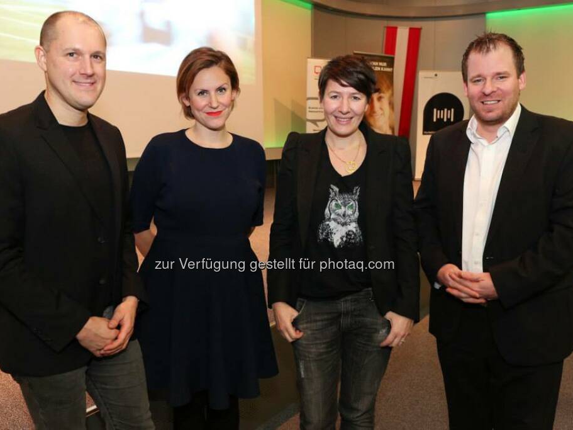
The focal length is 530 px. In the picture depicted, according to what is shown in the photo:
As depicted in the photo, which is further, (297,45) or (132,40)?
(297,45)

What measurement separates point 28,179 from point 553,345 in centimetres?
164

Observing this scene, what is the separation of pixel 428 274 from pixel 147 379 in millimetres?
1049

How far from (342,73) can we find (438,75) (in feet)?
27.4

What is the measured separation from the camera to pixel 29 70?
13.1 feet

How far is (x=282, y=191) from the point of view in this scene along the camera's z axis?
184 cm

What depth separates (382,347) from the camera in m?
1.81

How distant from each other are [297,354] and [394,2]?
984 cm

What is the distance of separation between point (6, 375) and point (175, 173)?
1594 millimetres

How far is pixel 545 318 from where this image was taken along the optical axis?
1711 mm

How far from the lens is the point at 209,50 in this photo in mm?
1803

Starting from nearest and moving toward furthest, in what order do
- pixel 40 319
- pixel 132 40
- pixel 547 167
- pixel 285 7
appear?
pixel 40 319
pixel 547 167
pixel 132 40
pixel 285 7

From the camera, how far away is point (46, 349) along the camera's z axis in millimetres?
1370

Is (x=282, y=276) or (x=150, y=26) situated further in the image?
(x=150, y=26)

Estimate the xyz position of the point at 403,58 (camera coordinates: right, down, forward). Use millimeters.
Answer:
(2257, -3021, 10183)

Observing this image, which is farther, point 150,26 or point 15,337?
point 150,26

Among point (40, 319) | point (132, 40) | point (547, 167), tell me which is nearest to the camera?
point (40, 319)

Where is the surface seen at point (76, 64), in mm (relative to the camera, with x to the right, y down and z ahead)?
(-560, -401, 1397)

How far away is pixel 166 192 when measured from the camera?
178 cm

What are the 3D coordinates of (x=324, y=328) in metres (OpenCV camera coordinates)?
(0.13, 0.39, 1.80)

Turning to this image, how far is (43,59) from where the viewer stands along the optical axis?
1.41 m

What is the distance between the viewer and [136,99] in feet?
15.9

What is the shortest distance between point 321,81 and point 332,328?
84cm
